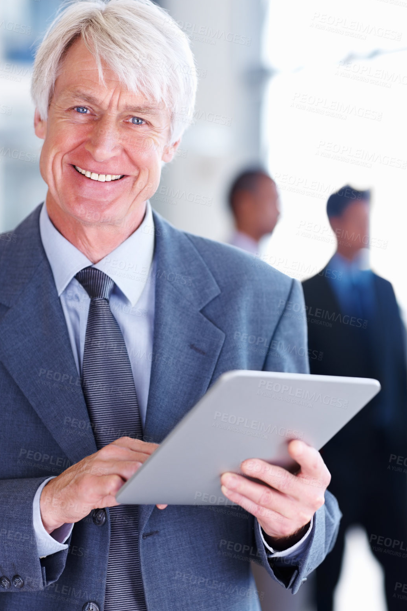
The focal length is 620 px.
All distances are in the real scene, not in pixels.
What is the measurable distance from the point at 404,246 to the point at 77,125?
171 cm

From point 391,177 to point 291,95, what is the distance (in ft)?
4.41

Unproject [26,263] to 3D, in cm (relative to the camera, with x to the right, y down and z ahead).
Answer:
(-39, -9, 138)

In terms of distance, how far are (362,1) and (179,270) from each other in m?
2.34

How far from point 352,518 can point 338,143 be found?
1.90 metres

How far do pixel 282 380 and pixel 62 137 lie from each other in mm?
787

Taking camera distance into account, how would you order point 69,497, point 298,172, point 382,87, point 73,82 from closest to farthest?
point 69,497, point 73,82, point 382,87, point 298,172

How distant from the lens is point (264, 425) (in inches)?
37.0

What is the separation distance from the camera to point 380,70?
116 inches

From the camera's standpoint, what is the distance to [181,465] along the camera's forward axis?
0.96 meters

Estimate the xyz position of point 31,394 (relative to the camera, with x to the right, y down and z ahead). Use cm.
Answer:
(-35, 18, 125)

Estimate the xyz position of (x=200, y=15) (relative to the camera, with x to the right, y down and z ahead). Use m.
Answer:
(-0.02, -1.99, 4.27)

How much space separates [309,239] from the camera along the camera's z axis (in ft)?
11.3

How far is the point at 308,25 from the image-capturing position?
11.8 ft

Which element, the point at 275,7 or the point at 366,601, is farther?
the point at 275,7

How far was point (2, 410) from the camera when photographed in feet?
4.15

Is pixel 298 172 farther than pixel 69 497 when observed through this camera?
Yes

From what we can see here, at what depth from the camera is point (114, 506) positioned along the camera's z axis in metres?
1.22

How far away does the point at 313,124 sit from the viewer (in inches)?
141

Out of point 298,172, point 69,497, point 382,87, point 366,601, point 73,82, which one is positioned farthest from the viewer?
point 298,172

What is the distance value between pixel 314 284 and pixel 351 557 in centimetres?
108

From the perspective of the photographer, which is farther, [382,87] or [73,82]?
[382,87]

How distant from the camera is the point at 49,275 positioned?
135 centimetres
